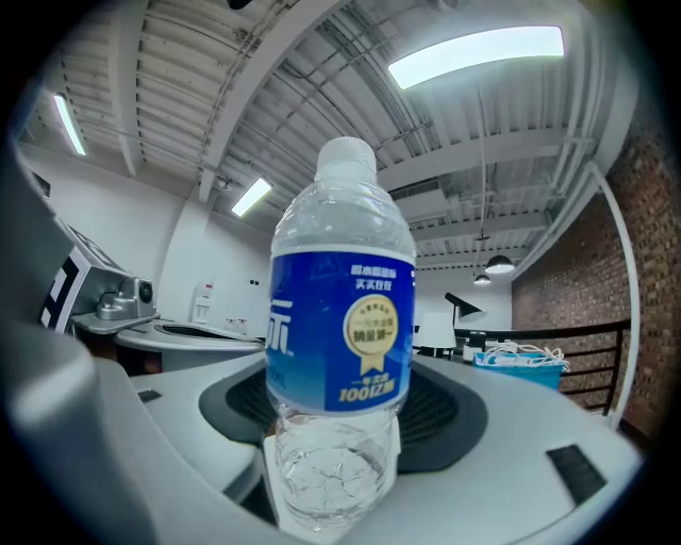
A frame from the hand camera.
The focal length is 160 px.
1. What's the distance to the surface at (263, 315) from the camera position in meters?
I'd say 3.26 m.
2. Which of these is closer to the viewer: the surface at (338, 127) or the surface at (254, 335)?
Pretty sure it's the surface at (338, 127).
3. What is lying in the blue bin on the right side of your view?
White cables
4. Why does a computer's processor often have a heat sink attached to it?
A heat sink draws heat away from the processor so that it doesn't overheat.
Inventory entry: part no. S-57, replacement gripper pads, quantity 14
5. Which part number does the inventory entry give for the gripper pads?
S-57
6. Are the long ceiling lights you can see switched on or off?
The long ceiling lights are switched on.
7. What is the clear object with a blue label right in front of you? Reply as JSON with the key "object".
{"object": "plastic bottle"}
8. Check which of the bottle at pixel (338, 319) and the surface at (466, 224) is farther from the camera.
The surface at (466, 224) is the farther one.
